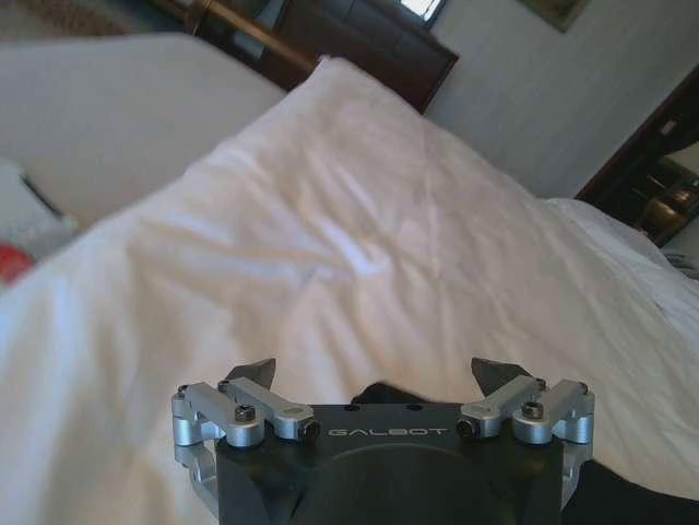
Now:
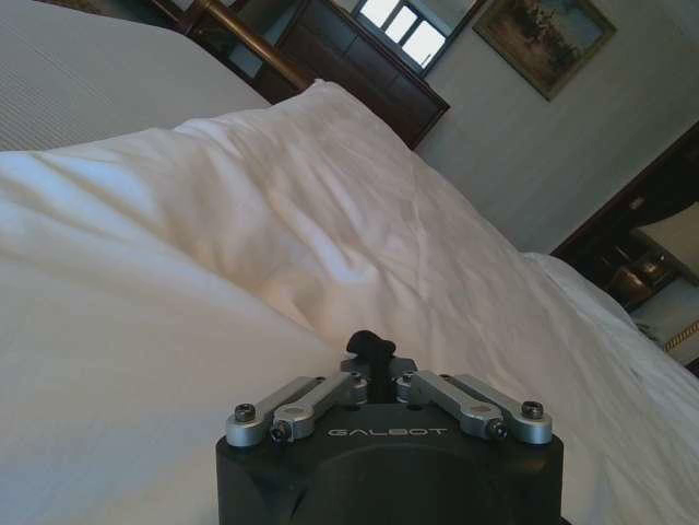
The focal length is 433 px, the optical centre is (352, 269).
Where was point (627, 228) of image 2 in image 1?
[656, 156]
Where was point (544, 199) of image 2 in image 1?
[568, 137]
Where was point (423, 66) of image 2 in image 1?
[426, 17]
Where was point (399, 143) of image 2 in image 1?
[408, 113]
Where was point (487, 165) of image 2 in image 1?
[505, 110]
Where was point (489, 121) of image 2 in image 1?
[502, 64]
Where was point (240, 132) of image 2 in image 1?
[265, 154]
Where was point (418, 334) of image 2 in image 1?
[430, 307]
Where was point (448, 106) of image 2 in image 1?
[457, 57]
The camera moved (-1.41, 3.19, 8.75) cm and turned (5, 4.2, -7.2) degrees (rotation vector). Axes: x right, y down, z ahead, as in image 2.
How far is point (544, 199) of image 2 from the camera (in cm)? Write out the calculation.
Match in image 1: (568, 137)
Lens distortion: small
Without the rotation = (568, 137) rotated by (-5, -4.2, 7.2) degrees = (538, 205)
Disparity in x = 538 - 544 = -6 px, too small to triangulate
Depth: about 355.7 cm
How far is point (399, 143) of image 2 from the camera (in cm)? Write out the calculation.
Match in image 1: (408, 113)
Lens distortion: small
Without the rotation = (408, 113) rotated by (-5, -4.2, 7.2) degrees = (391, 161)
Disparity in y = 161 - 143 = 18 px
Pixels from centre = 161 - 269 = -108 px
Depth = (focal length * move down - pixels from centre * move ahead) / disparity = (433 * 3.19 - (-108) * 8.75) / 18 = (1381.27 - (-945)) / 18 = 2326.27 / 18 = 129.2 cm
